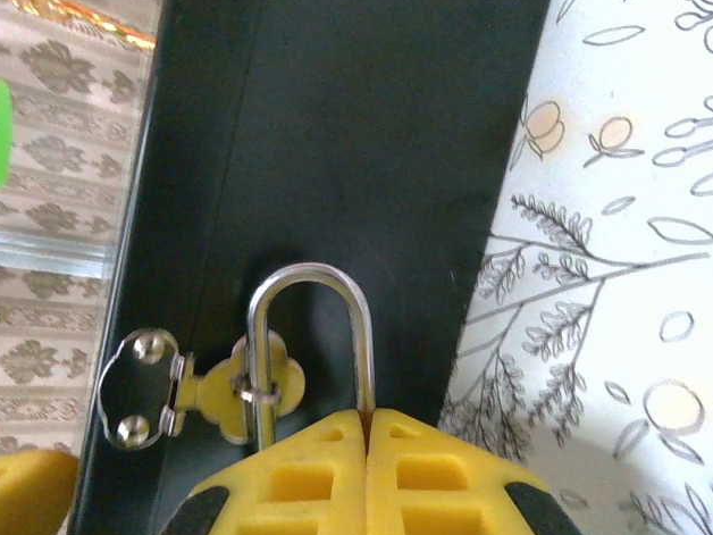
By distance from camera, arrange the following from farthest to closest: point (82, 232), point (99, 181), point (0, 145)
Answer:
point (82, 232), point (99, 181), point (0, 145)

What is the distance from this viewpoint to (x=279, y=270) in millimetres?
85

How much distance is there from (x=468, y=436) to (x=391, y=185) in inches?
2.63

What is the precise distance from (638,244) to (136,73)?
577 mm

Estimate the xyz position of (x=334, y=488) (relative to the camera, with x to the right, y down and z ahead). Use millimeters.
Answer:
(-3, 32, 64)

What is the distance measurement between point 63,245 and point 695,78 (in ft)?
2.82

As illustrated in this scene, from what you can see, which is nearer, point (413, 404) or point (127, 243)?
point (127, 243)

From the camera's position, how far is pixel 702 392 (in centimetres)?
7.2

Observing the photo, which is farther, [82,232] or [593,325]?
[82,232]

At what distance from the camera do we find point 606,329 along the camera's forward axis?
0.286 feet

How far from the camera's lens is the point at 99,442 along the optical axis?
0.08 meters

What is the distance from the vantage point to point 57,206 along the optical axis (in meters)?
0.67

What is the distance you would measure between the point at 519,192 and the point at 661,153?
3.3cm

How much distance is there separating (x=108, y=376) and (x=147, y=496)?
0.03 meters

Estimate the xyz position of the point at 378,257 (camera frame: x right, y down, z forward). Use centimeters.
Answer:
(0.5, -0.2, 10.4)

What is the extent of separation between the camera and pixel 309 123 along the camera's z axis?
3.54 inches

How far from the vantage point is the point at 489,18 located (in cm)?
10.7

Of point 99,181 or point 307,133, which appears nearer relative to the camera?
point 307,133

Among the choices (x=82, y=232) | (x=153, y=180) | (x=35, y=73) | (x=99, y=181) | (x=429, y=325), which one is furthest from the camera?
(x=82, y=232)

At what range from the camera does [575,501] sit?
3.43 inches

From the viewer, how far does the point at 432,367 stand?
0.12 metres

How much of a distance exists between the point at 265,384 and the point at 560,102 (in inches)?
3.67

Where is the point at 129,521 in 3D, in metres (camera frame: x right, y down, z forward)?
(-0.045, 0.051, 0.088)
